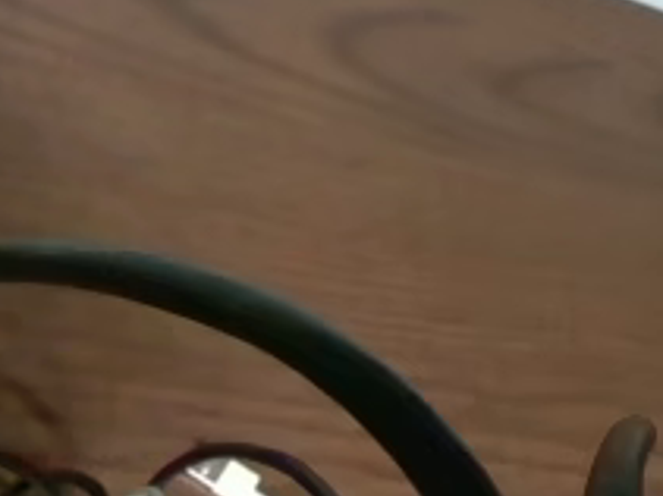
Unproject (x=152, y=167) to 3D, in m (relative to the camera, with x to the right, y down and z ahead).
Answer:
(-0.073, -0.035, 0.465)

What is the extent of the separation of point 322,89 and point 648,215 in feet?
0.72

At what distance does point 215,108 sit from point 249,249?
0.234 ft

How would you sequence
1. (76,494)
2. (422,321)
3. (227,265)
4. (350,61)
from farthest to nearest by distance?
(350,61), (422,321), (227,265), (76,494)

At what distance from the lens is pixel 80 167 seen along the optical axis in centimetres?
45.1

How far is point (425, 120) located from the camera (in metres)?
0.55

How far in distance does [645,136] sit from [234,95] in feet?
0.91

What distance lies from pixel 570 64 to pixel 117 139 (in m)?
0.29

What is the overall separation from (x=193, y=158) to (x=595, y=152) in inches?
9.96

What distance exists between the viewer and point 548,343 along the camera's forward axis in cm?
52.4

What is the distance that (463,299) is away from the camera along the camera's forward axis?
511 mm

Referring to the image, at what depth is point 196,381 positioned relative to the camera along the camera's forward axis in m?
0.43

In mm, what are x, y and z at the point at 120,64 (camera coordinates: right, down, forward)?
(-89, -81, 480)

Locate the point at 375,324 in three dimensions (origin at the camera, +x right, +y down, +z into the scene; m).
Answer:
(0.022, 0.035, 0.482)

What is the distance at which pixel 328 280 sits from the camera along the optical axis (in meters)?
0.48

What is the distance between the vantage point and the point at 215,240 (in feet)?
1.52

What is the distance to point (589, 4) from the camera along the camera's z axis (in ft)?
2.17

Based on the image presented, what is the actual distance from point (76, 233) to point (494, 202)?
0.21 meters

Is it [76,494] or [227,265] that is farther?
[227,265]

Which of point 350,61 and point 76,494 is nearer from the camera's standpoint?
point 76,494

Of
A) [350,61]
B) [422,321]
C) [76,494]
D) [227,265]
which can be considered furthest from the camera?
[350,61]

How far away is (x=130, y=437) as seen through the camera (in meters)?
0.41
